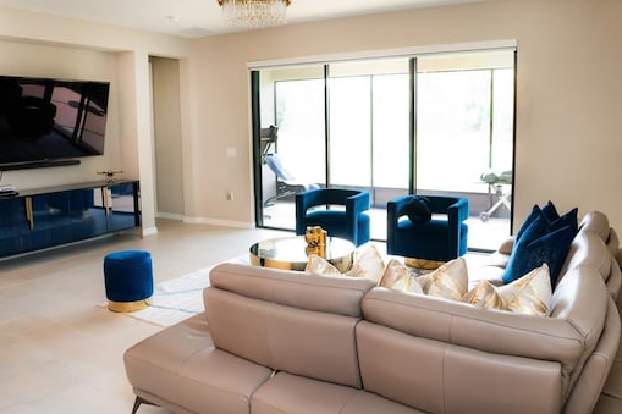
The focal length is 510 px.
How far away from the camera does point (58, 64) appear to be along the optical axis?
645 cm

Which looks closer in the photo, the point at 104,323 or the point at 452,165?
the point at 104,323

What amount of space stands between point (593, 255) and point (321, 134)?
16.0ft

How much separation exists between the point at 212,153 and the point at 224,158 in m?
0.25

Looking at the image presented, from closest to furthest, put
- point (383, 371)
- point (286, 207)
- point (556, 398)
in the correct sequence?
1. point (556, 398)
2. point (383, 371)
3. point (286, 207)

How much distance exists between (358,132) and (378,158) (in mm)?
438

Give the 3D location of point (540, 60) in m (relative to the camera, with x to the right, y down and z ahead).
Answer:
(2.43, -1.55, 5.23)

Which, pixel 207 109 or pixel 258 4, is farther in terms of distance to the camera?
pixel 207 109

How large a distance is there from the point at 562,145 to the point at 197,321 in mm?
4267

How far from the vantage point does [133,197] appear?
6947 millimetres

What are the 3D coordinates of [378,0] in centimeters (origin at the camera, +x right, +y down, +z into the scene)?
(72, -222, 535)

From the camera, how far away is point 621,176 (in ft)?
16.6

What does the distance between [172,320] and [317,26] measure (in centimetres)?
418

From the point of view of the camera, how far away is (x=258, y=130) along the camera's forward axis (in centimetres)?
739

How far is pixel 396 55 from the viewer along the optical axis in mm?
5997

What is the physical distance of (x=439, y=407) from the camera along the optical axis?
6.03ft

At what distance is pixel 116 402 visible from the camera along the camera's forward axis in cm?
297

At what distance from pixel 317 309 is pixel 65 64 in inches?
232

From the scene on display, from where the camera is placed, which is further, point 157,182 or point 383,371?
point 157,182

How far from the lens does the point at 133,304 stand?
172 inches

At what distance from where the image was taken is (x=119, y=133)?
728 centimetres

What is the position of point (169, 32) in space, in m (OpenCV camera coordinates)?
(-2.00, -2.47, 7.13)

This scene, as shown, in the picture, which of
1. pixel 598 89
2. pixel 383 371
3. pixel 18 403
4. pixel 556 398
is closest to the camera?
pixel 556 398
